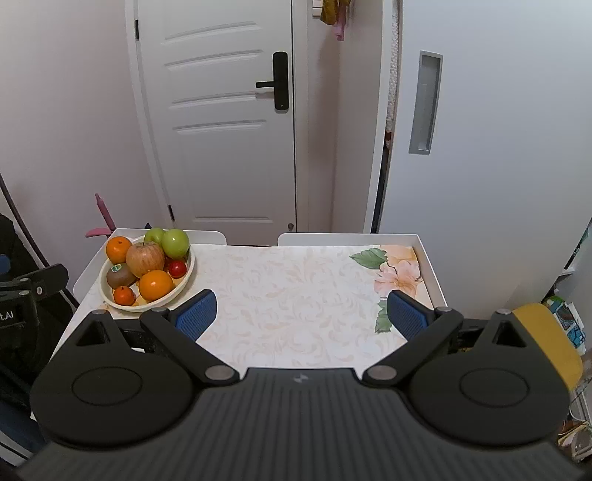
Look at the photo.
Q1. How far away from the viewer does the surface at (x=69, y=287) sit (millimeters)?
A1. Roughly 764 millimeters

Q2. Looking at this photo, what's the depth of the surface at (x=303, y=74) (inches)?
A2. Roughly 42.8 inches

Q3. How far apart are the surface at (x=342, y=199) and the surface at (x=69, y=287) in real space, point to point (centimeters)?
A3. Roughly 112.7 centimeters

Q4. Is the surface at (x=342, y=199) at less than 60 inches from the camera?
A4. Yep

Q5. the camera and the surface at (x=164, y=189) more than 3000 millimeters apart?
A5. Nope

